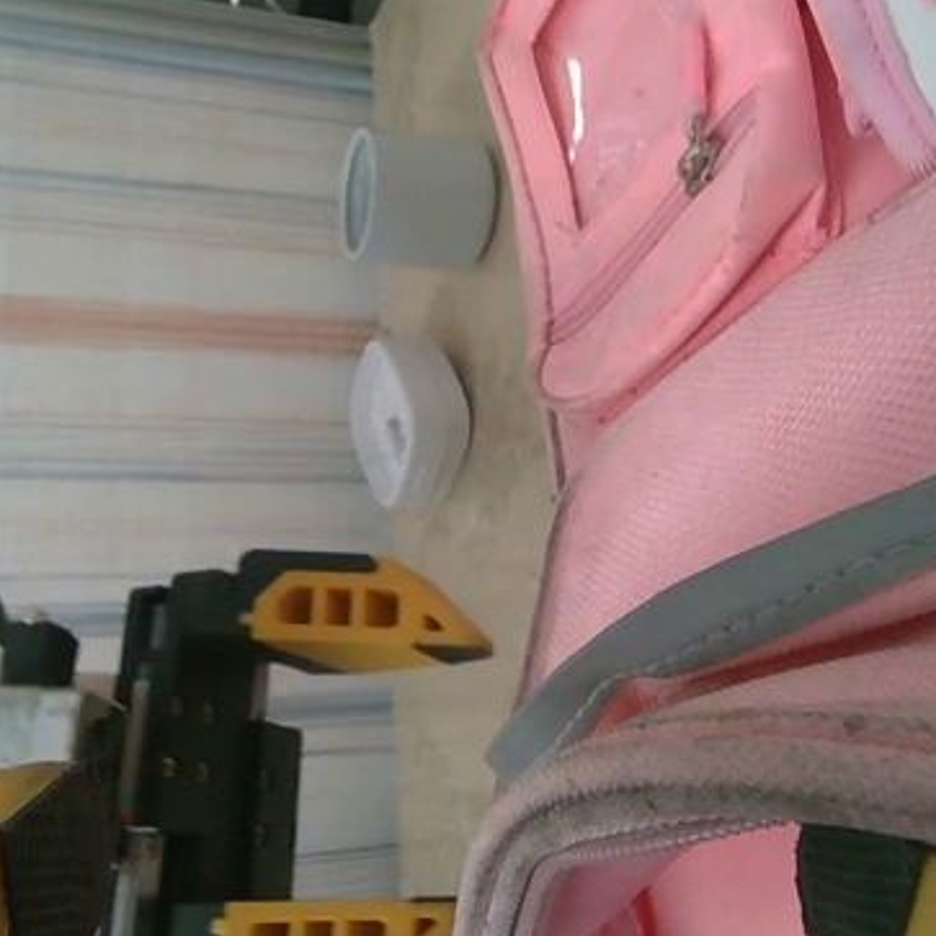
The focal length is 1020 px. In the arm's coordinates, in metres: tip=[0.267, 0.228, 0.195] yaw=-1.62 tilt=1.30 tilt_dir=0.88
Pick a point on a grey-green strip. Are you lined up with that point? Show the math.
Grey-green strip: at (798, 578)
Where the gripper would land if lowered straight down: (606, 797)
Offset right in the image ≈ 0.004 m
Offset up in the image ≈ 0.021 m
Image right, in the arm's axes = (cos(yaw), sin(yaw)) = (cos(-1.62), sin(-1.62)) = (-0.049, -0.999)
Image up, in the arm's axes = (-sin(yaw), cos(yaw)) = (0.999, -0.049)
Move = offset right × image right + offset up × image up = 0.004 × (-0.049, -0.999) + 0.021 × (0.999, -0.049) = (0.021, -0.005) m
Goal = tip + move = (0.267, 0.228) + (0.021, -0.005) = (0.288, 0.223) m
Distance to move = √(0.021² + (-0.005)²) = 0.022 m
Lined up (within 0.02 m)? 0.022 ≥ 0.02, so no
